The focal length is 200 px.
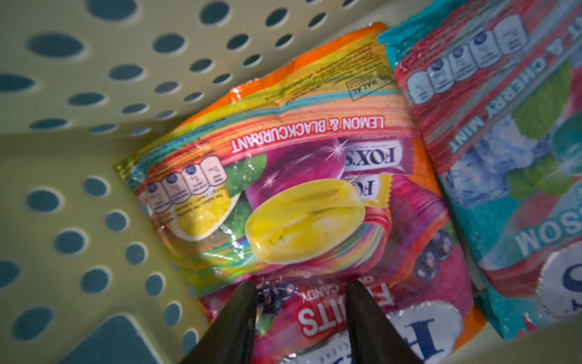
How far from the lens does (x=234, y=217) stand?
0.093m

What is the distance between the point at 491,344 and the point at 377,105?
151 millimetres

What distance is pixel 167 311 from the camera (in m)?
0.088

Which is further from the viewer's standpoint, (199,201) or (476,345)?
(476,345)

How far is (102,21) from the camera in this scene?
4.5 centimetres

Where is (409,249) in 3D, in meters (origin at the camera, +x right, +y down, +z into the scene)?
(0.052, 0.031, 0.094)

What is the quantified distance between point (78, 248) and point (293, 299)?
0.272ft

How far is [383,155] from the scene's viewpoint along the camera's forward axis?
0.094 m

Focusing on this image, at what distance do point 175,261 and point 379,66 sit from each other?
0.423 feet

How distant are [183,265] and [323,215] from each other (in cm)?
7.0

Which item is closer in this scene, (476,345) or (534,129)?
(534,129)

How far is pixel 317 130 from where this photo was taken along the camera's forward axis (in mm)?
93

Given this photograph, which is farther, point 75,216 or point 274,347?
point 274,347

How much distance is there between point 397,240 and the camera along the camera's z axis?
9.4cm

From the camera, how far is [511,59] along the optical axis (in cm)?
7.9

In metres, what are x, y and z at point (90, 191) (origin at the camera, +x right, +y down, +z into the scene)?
(-0.079, 0.005, 0.078)

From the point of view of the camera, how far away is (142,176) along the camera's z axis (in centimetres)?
9.2
